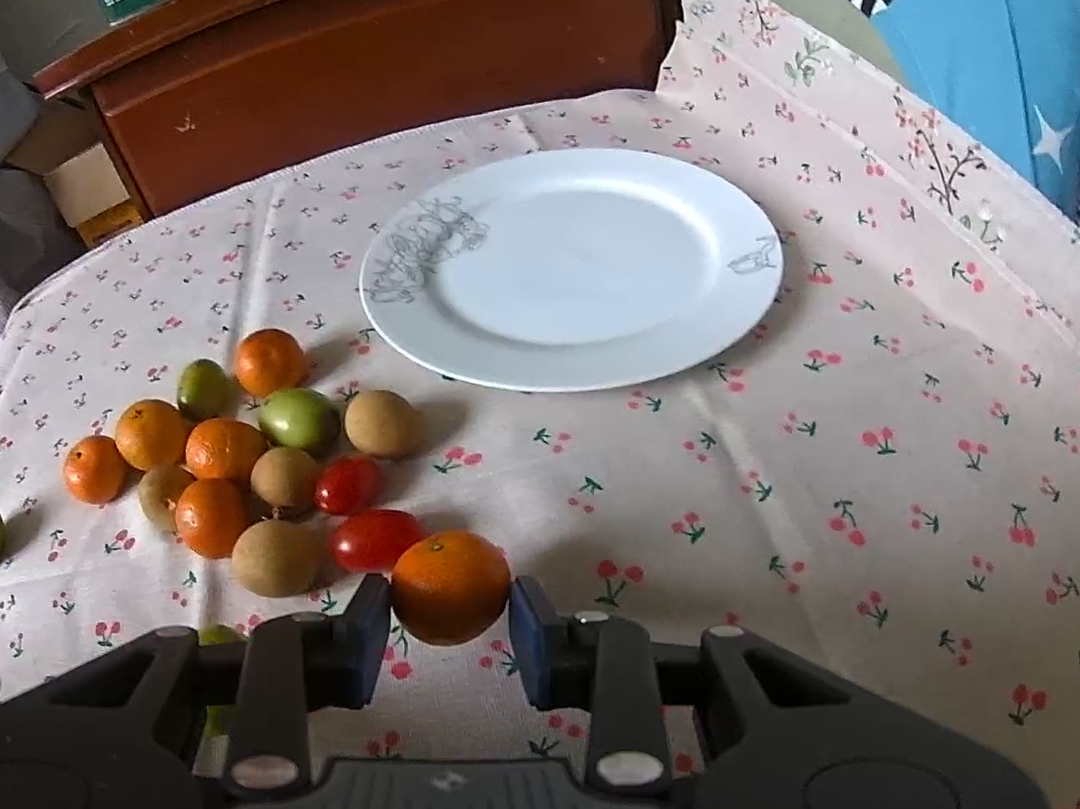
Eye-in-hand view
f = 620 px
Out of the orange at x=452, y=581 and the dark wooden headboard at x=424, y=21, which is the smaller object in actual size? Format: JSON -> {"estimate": "orange"}
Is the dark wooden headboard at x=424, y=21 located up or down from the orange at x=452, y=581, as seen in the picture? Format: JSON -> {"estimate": "up"}
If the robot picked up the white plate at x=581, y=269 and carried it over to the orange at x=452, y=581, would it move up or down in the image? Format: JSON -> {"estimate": "down"}
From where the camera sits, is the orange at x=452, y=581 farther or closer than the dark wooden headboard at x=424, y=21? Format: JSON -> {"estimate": "closer"}
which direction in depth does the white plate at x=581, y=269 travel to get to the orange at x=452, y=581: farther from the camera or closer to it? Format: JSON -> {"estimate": "closer"}
